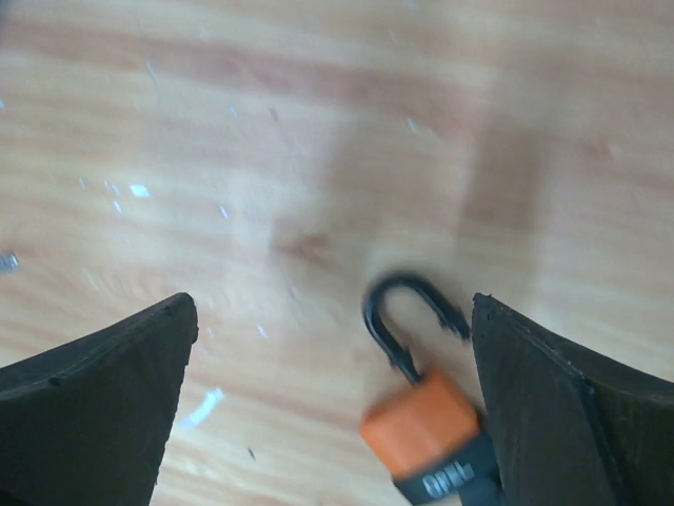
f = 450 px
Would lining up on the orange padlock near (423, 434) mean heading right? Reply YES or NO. YES
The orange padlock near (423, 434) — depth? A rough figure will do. about 18cm
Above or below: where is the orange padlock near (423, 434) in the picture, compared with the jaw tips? below
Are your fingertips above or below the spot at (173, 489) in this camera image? above
